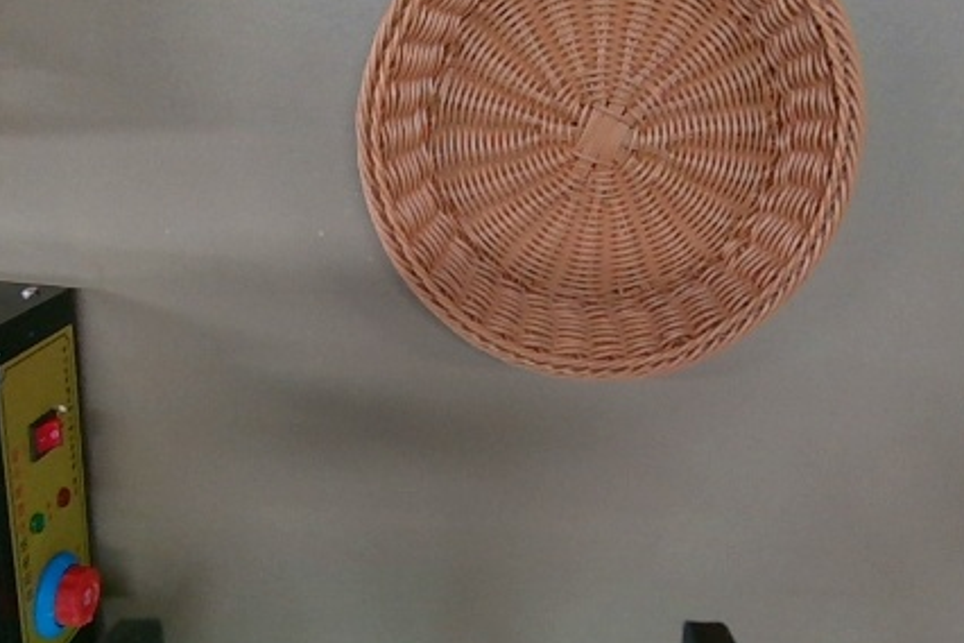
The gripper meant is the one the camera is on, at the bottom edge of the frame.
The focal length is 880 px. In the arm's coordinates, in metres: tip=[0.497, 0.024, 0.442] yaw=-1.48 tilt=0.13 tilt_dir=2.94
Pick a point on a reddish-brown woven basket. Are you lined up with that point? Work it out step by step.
Reddish-brown woven basket: at (612, 98)
Where the gripper would land: (496, 247)
Offset right in the picture ≈ 0.073 m
Offset up in the picture ≈ 0.094 m
Picture right, in the arm's axes = (cos(yaw), sin(yaw)) = (cos(-1.48), sin(-1.48)) = (0.091, -0.996)
Picture up, in the arm's axes = (-sin(yaw), cos(yaw)) = (0.996, 0.091)
Move = offset right · picture right + offset up · picture up = 0.073 · (0.091, -0.996) + 0.094 · (0.996, 0.091) = (0.100, -0.064) m
Target = tip + move = (0.497, 0.024) + (0.100, -0.064) = (0.597, -0.040) m
Distance to move = √(0.100² + (-0.064)²) = 0.119 m
Lined up (within 0.02 m)? 0.119 ≥ 0.02, so no
